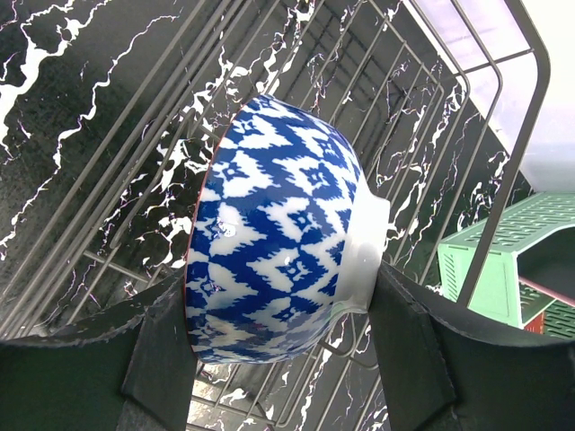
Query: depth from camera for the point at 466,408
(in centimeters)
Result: 6.5 centimeters
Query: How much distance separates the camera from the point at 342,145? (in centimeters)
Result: 13.2 centimeters
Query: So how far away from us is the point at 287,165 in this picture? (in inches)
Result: 4.3 inches
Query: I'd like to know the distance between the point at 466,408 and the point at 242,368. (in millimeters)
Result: 260 millimeters
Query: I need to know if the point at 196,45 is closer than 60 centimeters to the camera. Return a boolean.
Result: true
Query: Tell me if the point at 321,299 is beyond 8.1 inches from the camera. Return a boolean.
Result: false
